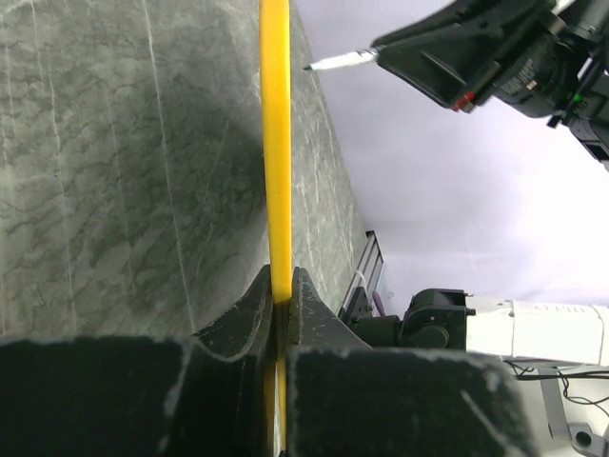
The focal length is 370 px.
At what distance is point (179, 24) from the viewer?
0.295m

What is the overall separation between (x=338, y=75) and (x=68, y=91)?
519 mm

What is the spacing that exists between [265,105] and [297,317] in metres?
0.051

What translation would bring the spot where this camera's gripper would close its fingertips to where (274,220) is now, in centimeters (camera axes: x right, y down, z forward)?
(-0.2, -2.0, -5.3)

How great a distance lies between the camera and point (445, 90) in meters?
0.312

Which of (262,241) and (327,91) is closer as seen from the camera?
(262,241)

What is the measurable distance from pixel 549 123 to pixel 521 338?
0.755ft

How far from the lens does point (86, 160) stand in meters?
0.196

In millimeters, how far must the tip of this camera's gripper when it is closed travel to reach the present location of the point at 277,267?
47

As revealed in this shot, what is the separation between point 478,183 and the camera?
0.656 meters

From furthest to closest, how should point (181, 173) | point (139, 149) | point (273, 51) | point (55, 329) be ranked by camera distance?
1. point (181, 173)
2. point (139, 149)
3. point (55, 329)
4. point (273, 51)

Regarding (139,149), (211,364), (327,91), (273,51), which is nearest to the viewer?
(211,364)

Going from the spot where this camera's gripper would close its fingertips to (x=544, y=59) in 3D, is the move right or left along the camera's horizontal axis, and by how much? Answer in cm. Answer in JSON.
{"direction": "right", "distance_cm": 21.1}

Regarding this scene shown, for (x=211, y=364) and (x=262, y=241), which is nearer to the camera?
(x=211, y=364)

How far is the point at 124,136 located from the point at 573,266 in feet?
2.513

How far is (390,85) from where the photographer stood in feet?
2.053

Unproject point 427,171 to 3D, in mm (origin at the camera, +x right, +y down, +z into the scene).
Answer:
(224, -106, 670)

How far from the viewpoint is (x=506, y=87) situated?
320 mm

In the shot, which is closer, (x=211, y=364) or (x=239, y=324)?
(x=211, y=364)

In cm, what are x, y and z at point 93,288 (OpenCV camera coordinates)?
(-10.6, 2.9, 18.6)

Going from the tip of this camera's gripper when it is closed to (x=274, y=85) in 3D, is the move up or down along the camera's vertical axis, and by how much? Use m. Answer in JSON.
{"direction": "up", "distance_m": 0.050}

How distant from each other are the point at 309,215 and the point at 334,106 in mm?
284

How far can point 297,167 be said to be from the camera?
45.9 centimetres

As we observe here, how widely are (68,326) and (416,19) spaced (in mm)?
632

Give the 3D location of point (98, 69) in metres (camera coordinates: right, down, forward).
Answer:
(-0.119, -0.094, 0.215)

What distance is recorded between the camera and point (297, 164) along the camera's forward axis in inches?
18.14

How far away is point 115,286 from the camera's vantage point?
0.198 metres
